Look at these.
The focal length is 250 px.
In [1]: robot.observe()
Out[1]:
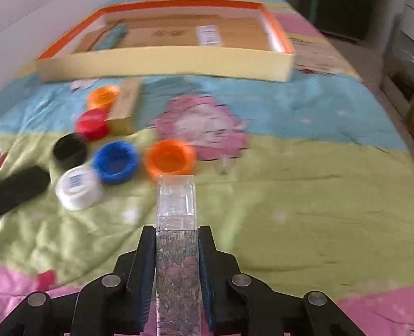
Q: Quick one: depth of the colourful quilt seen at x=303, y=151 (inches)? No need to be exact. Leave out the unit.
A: 7
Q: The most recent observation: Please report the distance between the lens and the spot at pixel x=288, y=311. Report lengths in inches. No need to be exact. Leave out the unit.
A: 3
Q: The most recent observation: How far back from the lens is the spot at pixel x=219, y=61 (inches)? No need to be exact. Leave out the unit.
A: 9
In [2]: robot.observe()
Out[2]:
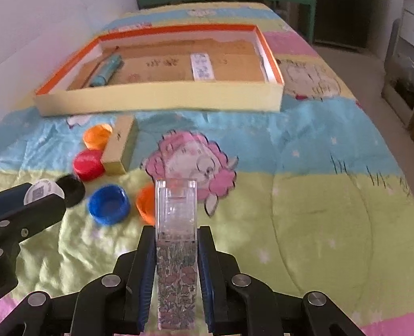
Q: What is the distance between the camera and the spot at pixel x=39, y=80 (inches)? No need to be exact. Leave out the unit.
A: 14
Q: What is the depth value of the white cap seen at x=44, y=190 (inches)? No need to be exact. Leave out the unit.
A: 6
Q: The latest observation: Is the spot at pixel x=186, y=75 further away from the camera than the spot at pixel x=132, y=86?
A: yes
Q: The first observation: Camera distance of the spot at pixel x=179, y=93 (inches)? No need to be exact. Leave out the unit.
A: 9
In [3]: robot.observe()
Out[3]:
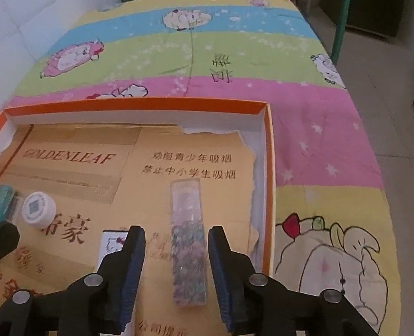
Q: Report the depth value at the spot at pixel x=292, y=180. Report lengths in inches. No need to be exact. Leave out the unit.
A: 7
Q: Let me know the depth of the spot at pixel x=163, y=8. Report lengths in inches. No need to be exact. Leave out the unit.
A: 16
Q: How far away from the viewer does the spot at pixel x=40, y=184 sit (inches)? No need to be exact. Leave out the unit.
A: 7
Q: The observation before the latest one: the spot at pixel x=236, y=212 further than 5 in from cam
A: yes
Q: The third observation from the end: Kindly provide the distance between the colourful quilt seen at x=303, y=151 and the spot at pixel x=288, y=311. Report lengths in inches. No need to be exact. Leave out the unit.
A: 5
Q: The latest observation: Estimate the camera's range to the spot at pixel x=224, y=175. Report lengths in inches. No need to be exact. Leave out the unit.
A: 7
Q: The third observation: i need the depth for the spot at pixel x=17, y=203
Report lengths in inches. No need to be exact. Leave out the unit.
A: 7
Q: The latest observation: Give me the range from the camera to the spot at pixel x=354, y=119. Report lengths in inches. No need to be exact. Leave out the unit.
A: 9
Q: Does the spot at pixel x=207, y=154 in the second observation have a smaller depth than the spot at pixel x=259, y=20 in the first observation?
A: yes
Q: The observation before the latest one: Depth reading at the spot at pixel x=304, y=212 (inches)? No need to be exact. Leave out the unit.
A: 7
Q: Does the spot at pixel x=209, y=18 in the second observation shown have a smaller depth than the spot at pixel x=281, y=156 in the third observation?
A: no
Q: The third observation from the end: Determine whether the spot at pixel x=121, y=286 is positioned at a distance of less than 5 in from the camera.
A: yes
